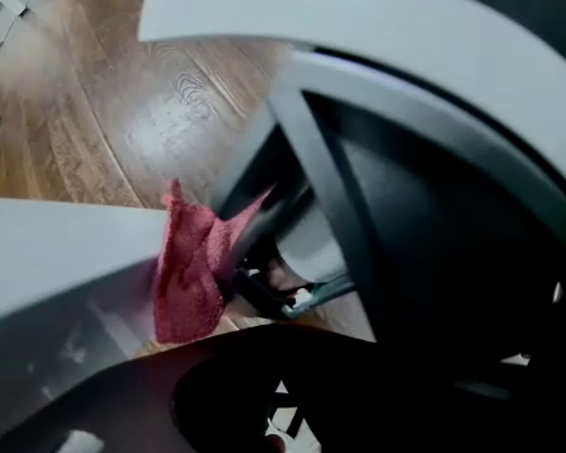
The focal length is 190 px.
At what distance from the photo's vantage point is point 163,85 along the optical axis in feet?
0.68

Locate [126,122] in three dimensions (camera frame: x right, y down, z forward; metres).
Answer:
(-0.217, -0.148, 0.203)

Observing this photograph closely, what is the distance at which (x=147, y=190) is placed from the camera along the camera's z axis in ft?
0.69

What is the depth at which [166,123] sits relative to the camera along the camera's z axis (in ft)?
0.69

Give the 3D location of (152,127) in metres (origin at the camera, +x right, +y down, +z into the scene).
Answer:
(-0.171, -0.133, 0.209)

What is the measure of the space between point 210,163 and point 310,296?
8.03 inches

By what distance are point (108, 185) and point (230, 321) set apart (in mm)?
250

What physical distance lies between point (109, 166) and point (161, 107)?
0.11m

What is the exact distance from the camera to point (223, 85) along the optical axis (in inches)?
8.53

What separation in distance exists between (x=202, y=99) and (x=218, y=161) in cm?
9.2

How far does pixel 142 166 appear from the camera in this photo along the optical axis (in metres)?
0.21

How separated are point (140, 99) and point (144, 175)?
0.385 feet

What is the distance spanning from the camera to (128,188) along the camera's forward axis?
208 millimetres

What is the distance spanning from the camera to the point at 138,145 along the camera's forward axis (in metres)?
0.21

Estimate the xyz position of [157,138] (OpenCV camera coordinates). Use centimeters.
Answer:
(-16.1, -11.6, 21.0)

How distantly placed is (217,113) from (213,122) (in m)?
0.01

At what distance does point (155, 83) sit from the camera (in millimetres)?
205

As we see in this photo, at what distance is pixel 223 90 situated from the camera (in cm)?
21.7
